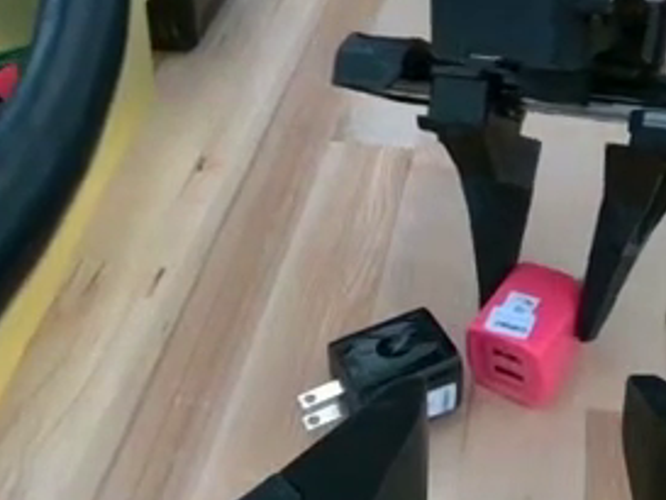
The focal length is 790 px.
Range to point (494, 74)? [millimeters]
About 269 mm.
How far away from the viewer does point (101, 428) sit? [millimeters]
Depth: 298 mm.
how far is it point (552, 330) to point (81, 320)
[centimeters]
The distance is about 18.9 cm.
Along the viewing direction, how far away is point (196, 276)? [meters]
Roughly 0.350 m from the viewpoint.
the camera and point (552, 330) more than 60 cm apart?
No.
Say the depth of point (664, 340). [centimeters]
The camera is 30.2 cm from point (664, 340).
